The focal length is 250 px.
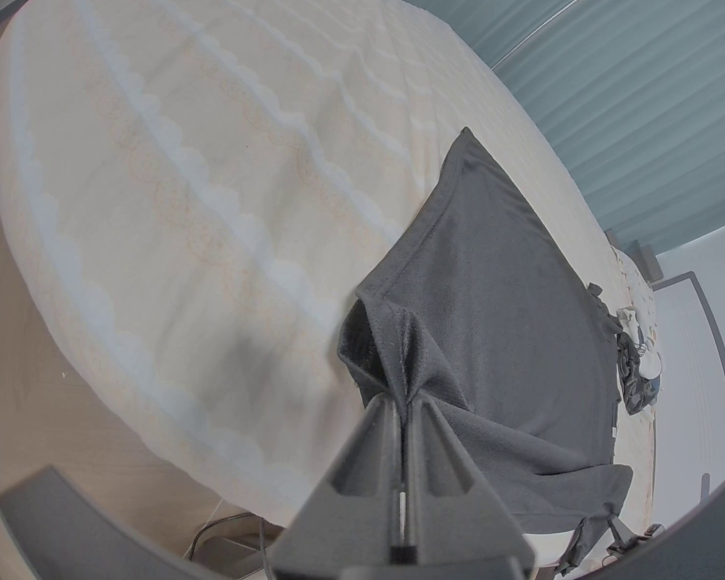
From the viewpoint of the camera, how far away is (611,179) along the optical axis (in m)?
0.98

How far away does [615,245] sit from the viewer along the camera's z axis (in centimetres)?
113.7

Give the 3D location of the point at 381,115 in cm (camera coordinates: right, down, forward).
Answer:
(1.4, -16.7, 20.9)

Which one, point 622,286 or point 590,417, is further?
point 622,286

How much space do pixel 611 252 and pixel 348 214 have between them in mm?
1509

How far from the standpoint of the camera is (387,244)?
166 millimetres

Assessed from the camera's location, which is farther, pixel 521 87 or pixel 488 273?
pixel 521 87

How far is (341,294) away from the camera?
139mm

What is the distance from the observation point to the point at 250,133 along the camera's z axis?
134 mm

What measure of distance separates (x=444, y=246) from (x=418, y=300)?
58 millimetres

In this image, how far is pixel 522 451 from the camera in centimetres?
15.8

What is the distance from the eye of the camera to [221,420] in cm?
9.7

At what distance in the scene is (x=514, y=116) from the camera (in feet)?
1.95

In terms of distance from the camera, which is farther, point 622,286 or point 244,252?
point 622,286

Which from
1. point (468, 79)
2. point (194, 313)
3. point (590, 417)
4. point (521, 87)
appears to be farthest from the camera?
point (521, 87)

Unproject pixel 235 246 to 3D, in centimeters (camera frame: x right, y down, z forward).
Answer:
(-6.1, -2.0, 11.6)

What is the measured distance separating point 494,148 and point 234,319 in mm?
451

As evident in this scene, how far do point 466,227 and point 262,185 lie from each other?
0.18m

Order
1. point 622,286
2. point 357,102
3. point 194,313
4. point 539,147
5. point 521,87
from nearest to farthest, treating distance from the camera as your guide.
point 194,313 → point 357,102 → point 539,147 → point 622,286 → point 521,87

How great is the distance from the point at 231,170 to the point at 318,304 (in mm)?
87

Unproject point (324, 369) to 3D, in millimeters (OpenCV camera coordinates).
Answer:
(-19, 39, 123)

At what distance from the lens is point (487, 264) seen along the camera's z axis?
0.714 ft

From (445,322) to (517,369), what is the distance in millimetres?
99
